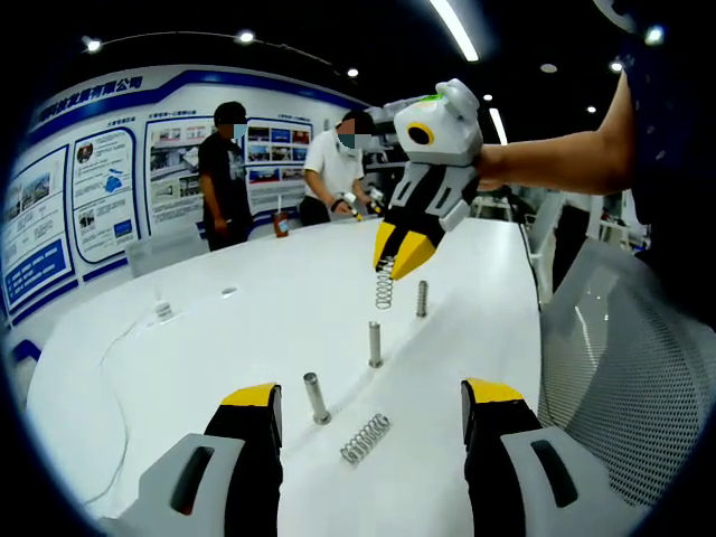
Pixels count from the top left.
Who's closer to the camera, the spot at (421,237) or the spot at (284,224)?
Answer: spot at (421,237)
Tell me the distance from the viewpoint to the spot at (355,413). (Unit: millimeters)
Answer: 197
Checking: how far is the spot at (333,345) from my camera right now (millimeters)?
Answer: 301
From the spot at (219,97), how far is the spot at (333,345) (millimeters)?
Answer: 2549
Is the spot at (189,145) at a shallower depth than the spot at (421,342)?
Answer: No.
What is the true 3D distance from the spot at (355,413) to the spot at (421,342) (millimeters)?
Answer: 137
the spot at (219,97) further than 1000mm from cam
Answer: Yes.
